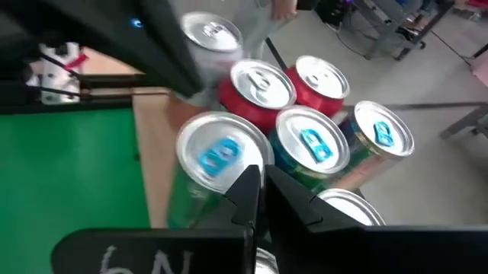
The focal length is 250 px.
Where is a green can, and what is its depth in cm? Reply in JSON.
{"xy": [307, 139], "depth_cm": 15.7}
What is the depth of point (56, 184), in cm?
35.0
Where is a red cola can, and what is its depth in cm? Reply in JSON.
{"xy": [317, 78], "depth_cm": 22.3}
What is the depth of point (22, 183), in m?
0.337
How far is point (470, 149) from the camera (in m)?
2.298
